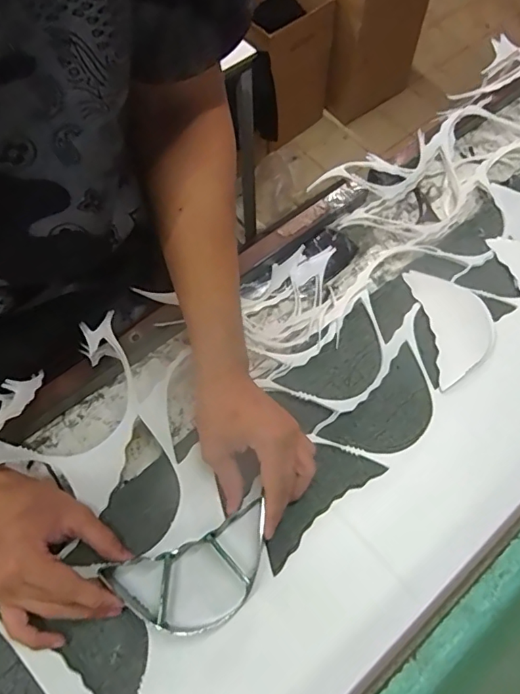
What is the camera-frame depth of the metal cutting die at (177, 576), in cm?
41.3
